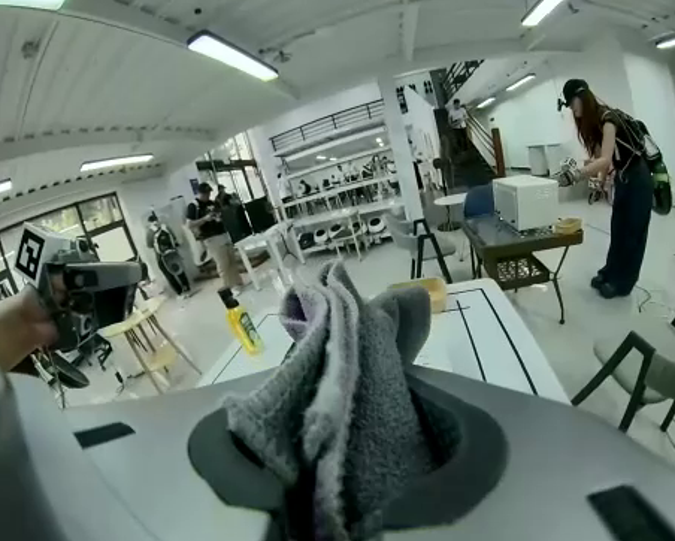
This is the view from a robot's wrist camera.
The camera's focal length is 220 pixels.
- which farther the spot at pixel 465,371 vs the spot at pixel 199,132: The spot at pixel 199,132
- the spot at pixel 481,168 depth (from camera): 9 feet
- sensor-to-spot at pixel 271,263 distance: 14 feet
